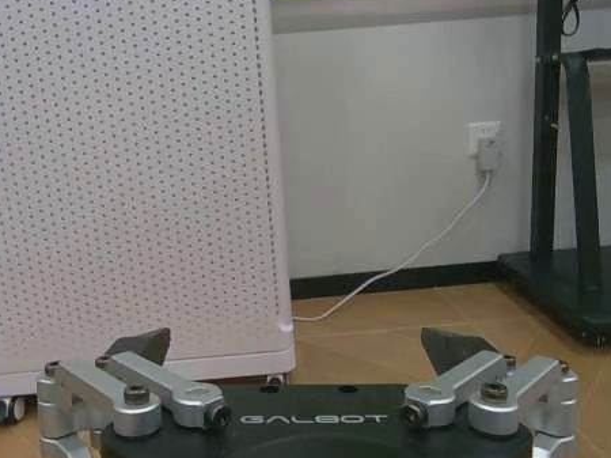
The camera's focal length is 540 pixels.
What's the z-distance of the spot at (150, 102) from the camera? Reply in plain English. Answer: 2.7 feet, roughly.
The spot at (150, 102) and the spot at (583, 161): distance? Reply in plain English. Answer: Straight line: 2.9 feet.
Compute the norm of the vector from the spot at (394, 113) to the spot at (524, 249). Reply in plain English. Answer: Close to 1.7 feet.
